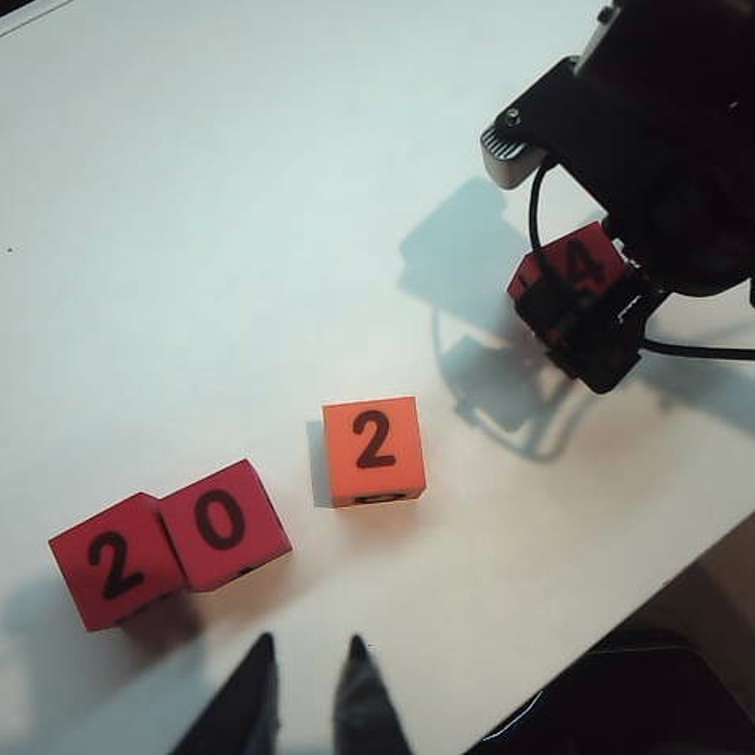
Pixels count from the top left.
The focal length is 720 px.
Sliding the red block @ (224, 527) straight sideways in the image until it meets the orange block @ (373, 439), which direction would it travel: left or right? right
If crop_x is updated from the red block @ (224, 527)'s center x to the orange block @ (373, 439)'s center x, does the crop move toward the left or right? right
